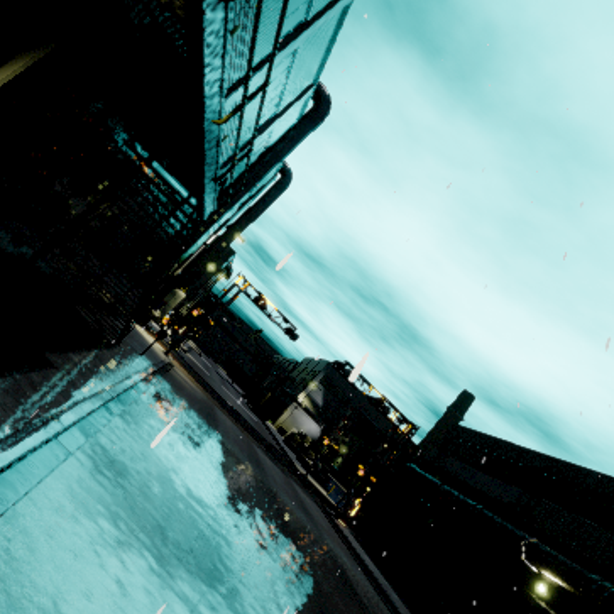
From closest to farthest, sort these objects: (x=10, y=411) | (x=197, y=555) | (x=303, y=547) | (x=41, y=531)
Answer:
(x=41, y=531)
(x=10, y=411)
(x=197, y=555)
(x=303, y=547)

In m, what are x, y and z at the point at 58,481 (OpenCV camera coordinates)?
(-3.67, 2.48, 8.74)

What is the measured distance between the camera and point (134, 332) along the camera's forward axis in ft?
114

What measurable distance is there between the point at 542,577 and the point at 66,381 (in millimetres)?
23869

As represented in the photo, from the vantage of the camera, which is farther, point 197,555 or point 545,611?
point 545,611

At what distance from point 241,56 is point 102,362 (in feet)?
33.9

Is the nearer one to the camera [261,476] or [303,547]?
[303,547]

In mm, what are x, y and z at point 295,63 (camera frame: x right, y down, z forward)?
(-455, -9766, 20330)

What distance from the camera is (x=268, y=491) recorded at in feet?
87.3

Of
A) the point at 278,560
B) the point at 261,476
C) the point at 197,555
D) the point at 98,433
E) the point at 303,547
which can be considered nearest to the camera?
the point at 197,555

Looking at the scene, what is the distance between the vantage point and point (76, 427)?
11.2 metres

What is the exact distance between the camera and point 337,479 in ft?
206

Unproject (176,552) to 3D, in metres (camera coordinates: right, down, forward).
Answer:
(-2.25, 4.16, 10.41)

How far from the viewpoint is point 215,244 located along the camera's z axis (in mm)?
39313

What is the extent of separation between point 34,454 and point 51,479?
1.47ft

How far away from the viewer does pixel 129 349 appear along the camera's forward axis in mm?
25781

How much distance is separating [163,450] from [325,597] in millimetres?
6628

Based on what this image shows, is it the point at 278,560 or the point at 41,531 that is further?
the point at 278,560

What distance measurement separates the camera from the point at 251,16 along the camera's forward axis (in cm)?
1337

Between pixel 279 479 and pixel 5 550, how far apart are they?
99.1 feet

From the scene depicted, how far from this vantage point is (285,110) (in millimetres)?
25134

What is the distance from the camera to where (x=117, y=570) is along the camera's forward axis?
8.00 meters

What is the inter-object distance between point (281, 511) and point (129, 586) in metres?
17.6
